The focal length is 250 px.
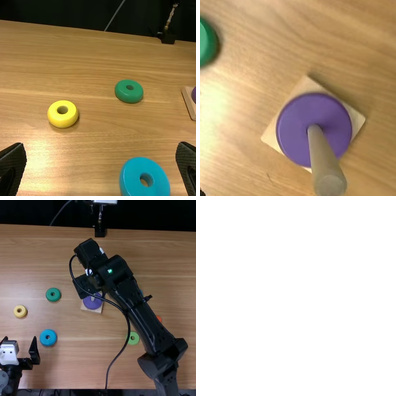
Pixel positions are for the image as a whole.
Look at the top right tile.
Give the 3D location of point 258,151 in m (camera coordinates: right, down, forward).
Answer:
(-0.045, 0.061, 0.286)

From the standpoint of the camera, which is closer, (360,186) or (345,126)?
(345,126)

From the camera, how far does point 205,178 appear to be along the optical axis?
11.37 inches

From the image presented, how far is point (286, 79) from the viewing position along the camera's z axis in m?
0.281

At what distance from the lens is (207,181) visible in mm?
289

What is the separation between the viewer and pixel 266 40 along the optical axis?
0.920ft

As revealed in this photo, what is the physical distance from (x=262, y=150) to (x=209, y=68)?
4.27 inches

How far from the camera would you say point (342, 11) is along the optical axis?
0.276 metres

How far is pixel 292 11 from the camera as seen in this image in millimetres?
278

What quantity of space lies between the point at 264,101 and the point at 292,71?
4.5cm

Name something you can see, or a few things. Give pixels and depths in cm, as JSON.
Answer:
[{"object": "peg", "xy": [324, 162], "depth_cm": 13.9}]

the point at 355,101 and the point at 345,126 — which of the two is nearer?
the point at 345,126

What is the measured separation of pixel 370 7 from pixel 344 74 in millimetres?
81

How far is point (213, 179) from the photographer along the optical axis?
0.289 metres

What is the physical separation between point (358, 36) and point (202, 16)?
6.75 inches

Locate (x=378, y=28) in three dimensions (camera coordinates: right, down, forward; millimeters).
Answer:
(91, -78, 275)

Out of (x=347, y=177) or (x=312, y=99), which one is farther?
(x=347, y=177)

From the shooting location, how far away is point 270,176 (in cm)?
28.6
